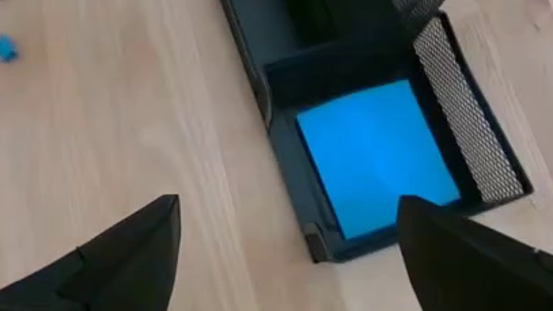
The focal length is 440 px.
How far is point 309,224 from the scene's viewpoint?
0.23 metres

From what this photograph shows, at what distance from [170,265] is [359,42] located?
171 mm

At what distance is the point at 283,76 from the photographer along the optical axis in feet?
0.78

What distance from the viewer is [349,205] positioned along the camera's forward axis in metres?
0.25

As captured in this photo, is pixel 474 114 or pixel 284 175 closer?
pixel 474 114

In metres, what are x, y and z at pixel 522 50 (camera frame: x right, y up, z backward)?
(0.158, 0.068, -0.290)

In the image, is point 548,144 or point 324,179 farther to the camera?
point 548,144

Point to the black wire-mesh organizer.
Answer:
(446,122)

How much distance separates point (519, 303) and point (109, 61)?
257 millimetres

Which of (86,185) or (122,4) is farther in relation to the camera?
(122,4)

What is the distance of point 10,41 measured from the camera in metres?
0.26

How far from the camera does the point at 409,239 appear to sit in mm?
101

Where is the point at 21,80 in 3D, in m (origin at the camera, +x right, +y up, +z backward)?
(-0.159, 0.046, -0.259)

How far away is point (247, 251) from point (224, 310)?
0.03m

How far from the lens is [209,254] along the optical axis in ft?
0.81

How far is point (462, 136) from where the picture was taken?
0.25 m

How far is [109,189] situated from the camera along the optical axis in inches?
9.84

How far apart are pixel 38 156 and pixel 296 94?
0.519 feet
